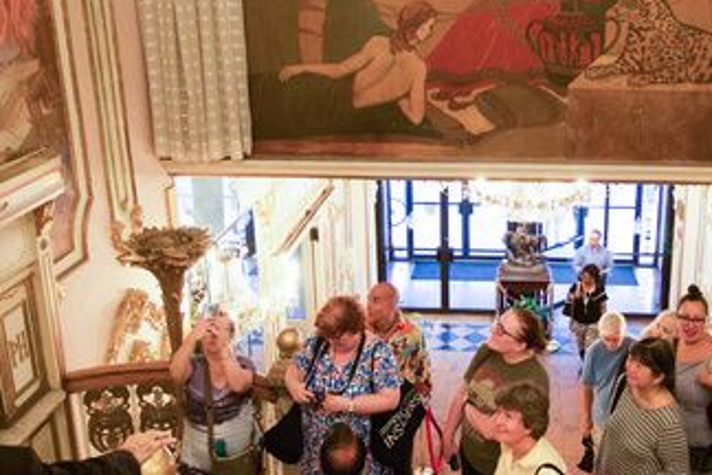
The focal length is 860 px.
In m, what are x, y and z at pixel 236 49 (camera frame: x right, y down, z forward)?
(-0.87, -1.43, 6.65)

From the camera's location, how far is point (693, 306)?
4359 mm

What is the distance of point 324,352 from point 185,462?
95 cm

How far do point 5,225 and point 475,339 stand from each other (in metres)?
8.32

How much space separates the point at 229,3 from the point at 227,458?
3.47 meters

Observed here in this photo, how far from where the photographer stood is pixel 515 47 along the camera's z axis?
6445mm

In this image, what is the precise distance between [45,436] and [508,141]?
3750 mm

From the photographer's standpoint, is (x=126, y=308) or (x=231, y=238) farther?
(x=231, y=238)

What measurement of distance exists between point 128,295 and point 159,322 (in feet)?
1.32

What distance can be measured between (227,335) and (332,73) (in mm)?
2986

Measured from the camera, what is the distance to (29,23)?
5531mm

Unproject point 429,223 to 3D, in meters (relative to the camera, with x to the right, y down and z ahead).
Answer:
(1.30, -0.26, 14.56)

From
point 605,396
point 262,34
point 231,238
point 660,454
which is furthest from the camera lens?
point 231,238

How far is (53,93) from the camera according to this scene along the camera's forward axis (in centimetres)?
585

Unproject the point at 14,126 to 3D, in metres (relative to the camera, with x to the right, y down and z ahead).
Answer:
(-1.96, -0.67, 5.41)

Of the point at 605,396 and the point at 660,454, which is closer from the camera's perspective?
the point at 660,454

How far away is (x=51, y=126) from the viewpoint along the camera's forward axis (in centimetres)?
584

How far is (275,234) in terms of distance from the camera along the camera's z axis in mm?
10252

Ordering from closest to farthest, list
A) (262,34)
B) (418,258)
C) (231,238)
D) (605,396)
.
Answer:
(605,396) < (262,34) < (231,238) < (418,258)

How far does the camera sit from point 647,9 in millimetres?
6122

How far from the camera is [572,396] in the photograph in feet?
33.3

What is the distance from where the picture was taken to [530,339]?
13.9 ft
